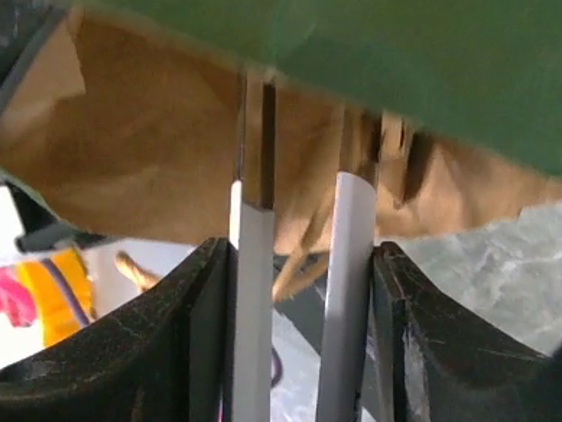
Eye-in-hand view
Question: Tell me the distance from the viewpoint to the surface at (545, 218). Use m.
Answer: It's roughly 0.277 m from the lens.

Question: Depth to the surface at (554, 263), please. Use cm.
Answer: It's 28.2 cm away.

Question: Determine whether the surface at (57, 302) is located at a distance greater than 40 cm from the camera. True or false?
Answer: true

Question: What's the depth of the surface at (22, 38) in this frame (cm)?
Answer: It's 16.6 cm away.

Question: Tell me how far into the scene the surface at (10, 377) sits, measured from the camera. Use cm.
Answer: It's 6.9 cm away.

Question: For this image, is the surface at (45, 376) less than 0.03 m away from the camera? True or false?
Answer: false

